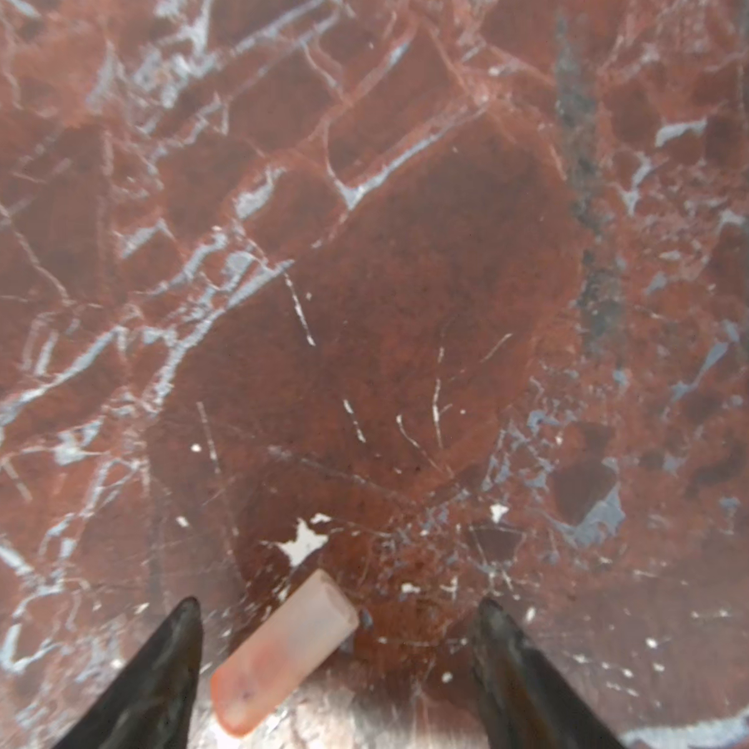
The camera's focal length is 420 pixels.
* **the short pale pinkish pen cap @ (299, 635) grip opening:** 16mm
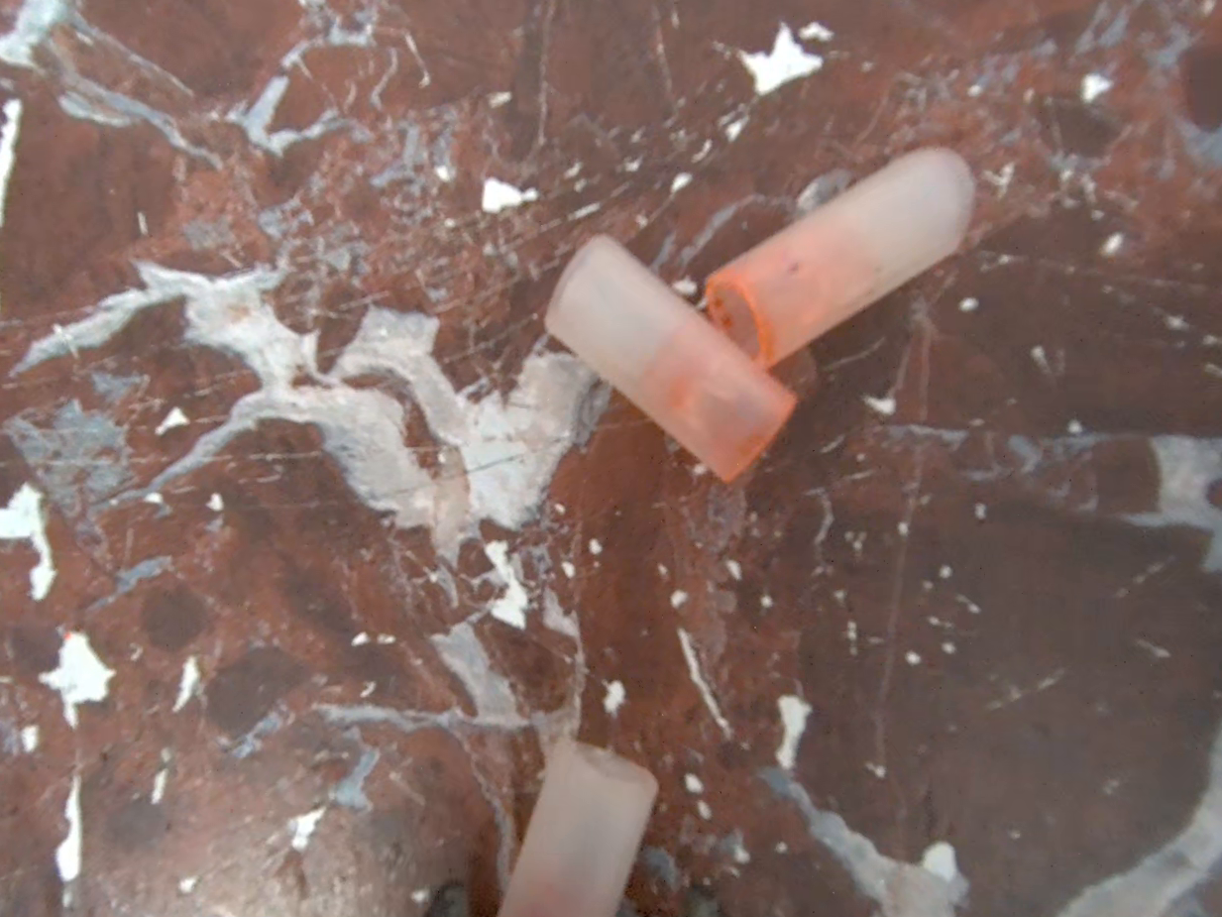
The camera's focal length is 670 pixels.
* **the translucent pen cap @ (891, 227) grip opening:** 15mm
